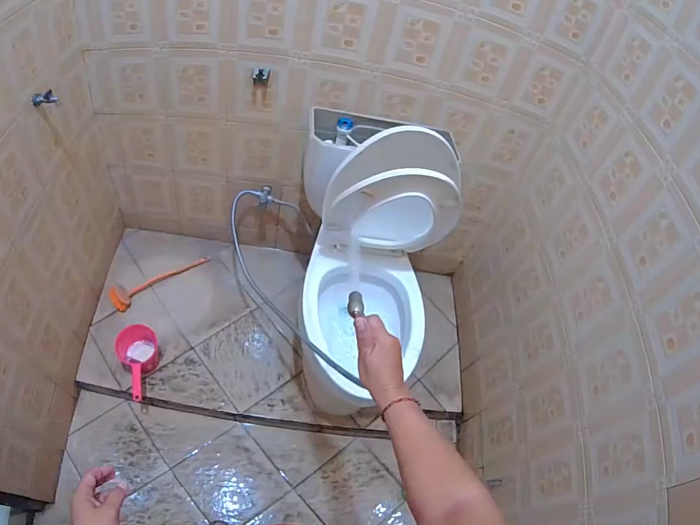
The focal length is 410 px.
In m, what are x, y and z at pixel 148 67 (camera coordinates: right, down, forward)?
(-0.579, -0.606, 1.018)

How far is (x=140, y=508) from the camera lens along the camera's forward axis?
0.99 metres

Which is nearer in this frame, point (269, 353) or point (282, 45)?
point (282, 45)

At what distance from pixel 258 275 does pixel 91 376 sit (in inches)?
30.49

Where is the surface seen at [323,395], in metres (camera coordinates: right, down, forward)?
(-0.073, 0.387, 1.146)

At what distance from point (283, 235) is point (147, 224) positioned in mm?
589

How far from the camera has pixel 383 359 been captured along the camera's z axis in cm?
56.2

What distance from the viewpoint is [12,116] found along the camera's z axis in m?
0.65

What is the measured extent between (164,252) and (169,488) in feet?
3.08

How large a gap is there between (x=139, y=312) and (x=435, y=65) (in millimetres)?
1317

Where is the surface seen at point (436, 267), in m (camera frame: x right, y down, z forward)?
(0.399, 0.020, 1.848)

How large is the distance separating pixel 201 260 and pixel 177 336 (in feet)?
1.15

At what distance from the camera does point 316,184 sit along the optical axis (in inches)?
42.85

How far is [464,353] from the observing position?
1.56m

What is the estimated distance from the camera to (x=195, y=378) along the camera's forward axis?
4.229 ft

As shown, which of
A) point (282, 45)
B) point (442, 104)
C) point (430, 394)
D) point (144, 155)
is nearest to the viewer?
point (282, 45)

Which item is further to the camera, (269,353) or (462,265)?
(462,265)

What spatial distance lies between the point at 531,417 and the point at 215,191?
1.31 m

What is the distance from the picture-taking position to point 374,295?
124.7cm

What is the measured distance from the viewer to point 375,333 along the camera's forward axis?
57.5 cm

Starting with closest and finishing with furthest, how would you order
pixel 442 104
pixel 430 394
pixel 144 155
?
pixel 442 104 → pixel 144 155 → pixel 430 394

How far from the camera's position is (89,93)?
1.03 m
